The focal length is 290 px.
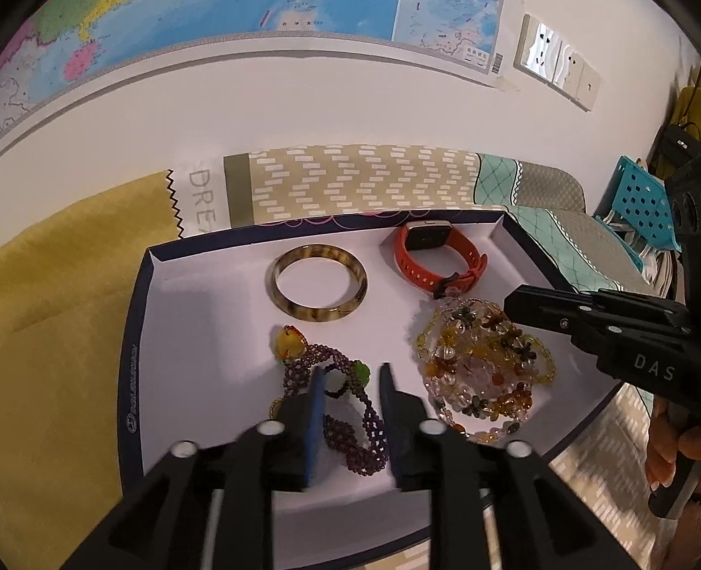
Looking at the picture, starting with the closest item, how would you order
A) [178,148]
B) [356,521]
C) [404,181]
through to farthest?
[356,521]
[178,148]
[404,181]

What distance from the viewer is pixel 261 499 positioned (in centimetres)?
4.7

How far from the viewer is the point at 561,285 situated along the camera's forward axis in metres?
0.188

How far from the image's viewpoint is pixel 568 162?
0.398m

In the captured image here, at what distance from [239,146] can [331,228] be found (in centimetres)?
12.6

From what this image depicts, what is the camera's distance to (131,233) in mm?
199

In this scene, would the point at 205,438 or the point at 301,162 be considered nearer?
the point at 205,438

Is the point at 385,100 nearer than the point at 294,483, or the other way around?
the point at 294,483

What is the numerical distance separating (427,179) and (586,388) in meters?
0.263

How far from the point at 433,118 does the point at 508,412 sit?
29.4cm

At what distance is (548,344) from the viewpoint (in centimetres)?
17.5

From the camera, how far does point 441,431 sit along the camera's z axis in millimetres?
71

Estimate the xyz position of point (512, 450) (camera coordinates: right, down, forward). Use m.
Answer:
(0.044, 0.043, 0.058)

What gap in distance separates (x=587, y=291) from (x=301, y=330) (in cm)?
27.7

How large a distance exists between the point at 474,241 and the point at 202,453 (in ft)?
0.828

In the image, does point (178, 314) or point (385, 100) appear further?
point (385, 100)

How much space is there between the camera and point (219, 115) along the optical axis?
7.74 inches

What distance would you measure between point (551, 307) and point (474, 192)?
0.857 ft

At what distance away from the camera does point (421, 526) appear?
0.310 feet

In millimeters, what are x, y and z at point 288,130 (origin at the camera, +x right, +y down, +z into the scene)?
(-56, -143, 233)

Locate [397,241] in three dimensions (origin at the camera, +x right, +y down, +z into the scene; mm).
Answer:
(34, -31, 201)

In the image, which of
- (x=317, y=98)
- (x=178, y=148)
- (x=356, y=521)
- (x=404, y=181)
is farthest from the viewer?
(x=404, y=181)

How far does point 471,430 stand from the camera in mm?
129
